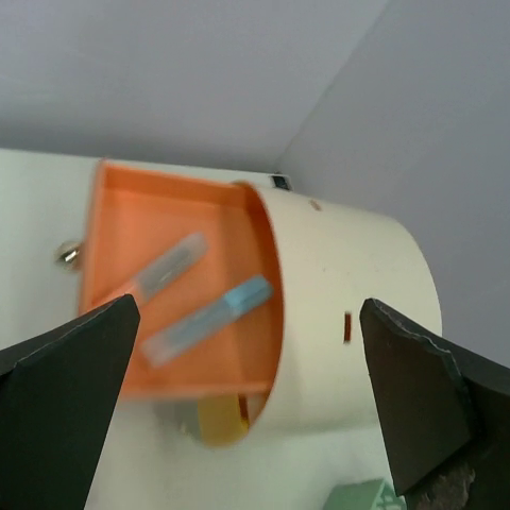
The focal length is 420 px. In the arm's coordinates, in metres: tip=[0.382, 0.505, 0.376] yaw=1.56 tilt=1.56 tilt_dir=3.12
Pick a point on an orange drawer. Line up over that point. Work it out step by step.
Orange drawer: pixel (170, 213)
Where the gripper would land: (90, 480)
Error right in the image ≈ -0.010 m, ignoring height (the point only appears right of the landing spot because of the viewpoint)
Error up in the image ≈ 0.173 m
Image right, in the arm's axes = (cos(yaw), sin(yaw)) = (cos(1.56), sin(1.56)) = (0.011, 1.000)
Image up, in the arm's axes = (-sin(yaw), cos(yaw)) = (-1.000, 0.011)
Move = error right × image right + error up × image up = -0.010 × (0.011, 1.000) + 0.173 × (-1.000, 0.011) = (-0.173, -0.008) m
Target = tip + move = (0.382, 0.505) + (-0.173, -0.008) = (0.209, 0.497) m
Distance to move = √((-0.173)² + (-0.008)²) = 0.173 m
Lined up before moving (within 0.02 m)? 0.173 ≥ 0.02, so no
